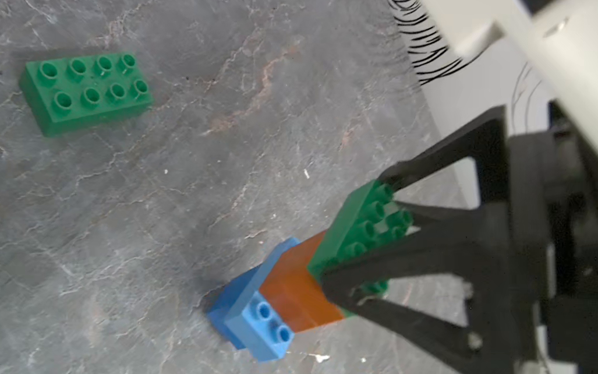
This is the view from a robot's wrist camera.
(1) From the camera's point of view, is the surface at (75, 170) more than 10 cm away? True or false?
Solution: true
